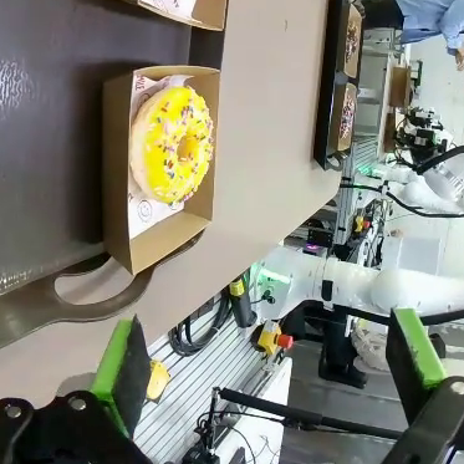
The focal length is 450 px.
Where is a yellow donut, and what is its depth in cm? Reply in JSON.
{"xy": [171, 143], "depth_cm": 33.3}
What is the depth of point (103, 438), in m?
0.08
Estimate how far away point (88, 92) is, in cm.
28.8
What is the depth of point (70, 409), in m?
0.09
